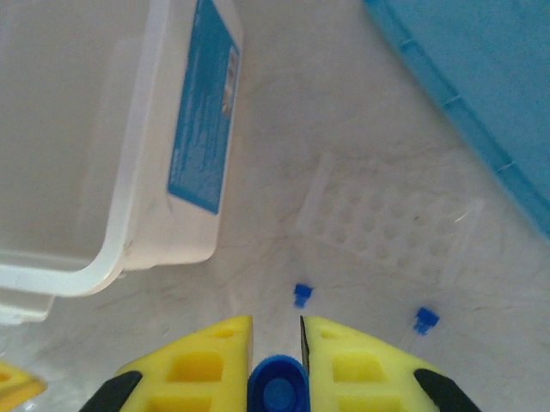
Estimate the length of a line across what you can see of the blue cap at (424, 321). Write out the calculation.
Real size ≈ 2.1 cm
Endpoints: (419, 333), (430, 311)
Size in pixels = sqrt((430 - 419)^2 + (333 - 311)^2) = 25 px
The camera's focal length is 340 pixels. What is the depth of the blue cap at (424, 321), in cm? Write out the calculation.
Depth = focal length * real size / size in pixels = 340 * 2.1 / 25 = 28.6 cm
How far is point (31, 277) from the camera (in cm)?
19.0
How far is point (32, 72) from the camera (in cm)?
34.7
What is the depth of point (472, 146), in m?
0.30
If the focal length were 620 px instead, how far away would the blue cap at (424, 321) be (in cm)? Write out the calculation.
Depth = focal length * real size / size in pixels = 620 * 2.1 / 25 = 52.1 cm
